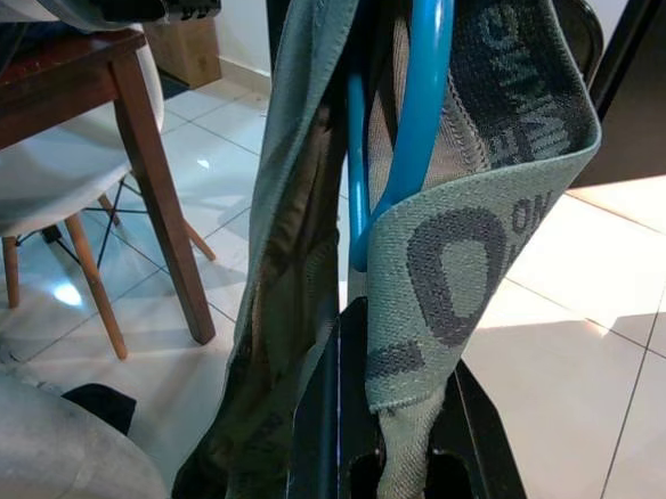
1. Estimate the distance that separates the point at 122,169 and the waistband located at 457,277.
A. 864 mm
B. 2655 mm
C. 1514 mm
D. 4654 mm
A
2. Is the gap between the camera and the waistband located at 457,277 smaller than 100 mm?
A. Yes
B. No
A
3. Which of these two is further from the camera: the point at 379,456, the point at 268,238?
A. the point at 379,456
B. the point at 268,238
B
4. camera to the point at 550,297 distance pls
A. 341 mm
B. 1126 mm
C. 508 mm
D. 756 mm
B
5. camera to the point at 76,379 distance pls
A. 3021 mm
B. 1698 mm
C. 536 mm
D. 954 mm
D
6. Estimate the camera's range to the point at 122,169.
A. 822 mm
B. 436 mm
A
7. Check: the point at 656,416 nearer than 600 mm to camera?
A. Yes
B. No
B
